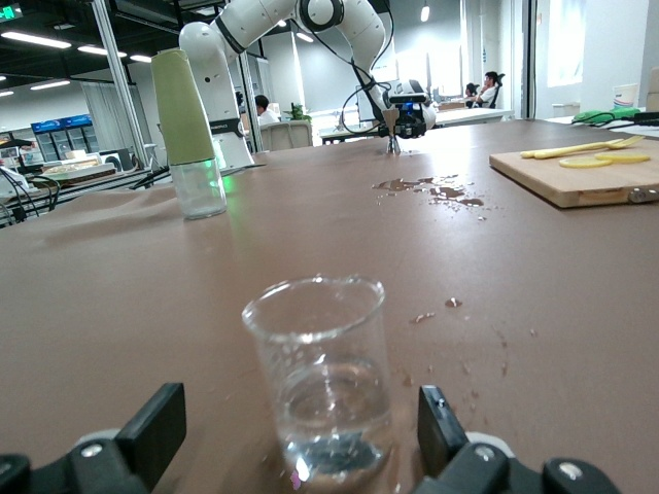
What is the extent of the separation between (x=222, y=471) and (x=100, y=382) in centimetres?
10.9

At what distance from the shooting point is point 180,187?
59.1cm

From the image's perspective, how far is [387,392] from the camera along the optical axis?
0.577 ft

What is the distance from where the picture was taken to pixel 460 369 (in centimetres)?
18.4

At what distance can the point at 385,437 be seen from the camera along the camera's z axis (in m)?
0.152

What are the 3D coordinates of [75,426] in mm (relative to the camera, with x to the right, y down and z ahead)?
(-118, 82, 182)

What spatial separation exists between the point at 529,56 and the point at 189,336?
1.630 meters

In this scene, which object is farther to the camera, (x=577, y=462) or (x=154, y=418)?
(x=154, y=418)

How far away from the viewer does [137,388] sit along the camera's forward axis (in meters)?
0.205

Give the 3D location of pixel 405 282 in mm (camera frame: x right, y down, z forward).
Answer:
(52, 24, 283)

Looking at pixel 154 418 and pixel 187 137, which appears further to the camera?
pixel 187 137

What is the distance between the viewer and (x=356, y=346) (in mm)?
214

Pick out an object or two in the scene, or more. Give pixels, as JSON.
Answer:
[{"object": "glass beaker", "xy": [322, 383]}]

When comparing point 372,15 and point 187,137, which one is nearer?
point 187,137

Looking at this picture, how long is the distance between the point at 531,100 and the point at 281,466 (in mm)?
1731

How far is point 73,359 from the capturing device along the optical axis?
0.794 feet

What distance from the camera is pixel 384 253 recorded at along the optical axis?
345mm

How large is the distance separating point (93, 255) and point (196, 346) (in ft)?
1.041
